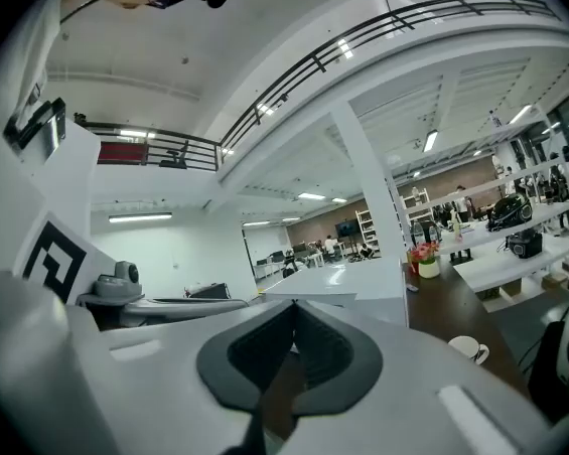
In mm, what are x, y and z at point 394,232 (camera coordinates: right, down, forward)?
(874, 33, 1042)

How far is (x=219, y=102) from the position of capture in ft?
9.547

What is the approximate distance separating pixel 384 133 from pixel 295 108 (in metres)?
1.747

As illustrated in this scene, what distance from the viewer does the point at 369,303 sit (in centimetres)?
24.3

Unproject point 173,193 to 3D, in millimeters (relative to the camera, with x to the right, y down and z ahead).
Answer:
(-1905, -580, 2323)

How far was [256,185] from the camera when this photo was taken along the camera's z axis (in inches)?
130.72

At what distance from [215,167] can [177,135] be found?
3.380 feet

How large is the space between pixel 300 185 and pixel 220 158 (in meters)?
2.076

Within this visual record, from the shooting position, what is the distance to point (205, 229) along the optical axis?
11.746ft

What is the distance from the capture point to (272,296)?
45.5 cm

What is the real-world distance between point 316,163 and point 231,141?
1772 millimetres

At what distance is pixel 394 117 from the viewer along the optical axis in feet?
5.479

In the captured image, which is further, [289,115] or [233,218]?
[233,218]

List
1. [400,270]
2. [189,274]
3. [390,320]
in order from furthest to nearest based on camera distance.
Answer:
[189,274] > [400,270] > [390,320]

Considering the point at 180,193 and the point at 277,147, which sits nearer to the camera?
the point at 277,147

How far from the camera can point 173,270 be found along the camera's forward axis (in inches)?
109.13

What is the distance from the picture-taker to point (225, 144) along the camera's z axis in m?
2.996

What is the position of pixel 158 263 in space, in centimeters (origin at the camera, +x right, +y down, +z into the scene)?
(-255.2, 69.8, 260.4)

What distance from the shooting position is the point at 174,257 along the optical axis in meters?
2.868

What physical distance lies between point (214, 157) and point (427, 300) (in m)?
3.730

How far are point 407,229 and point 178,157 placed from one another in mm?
3618

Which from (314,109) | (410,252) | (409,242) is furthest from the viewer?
(314,109)

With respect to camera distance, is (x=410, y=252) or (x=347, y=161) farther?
(x=347, y=161)
